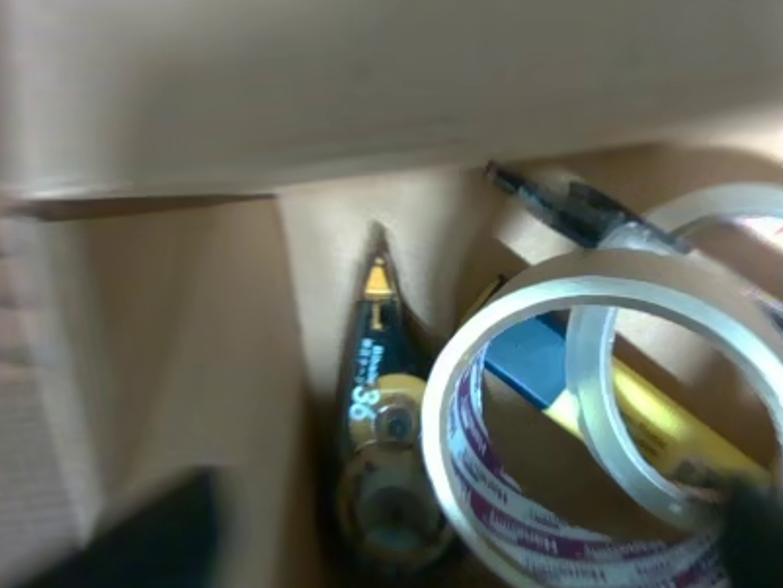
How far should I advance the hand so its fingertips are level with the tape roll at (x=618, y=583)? Roughly 4.1 cm ahead of the tips.
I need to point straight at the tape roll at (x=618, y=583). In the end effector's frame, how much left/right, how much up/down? Shift 4.0 cm right and 7.0 cm down.
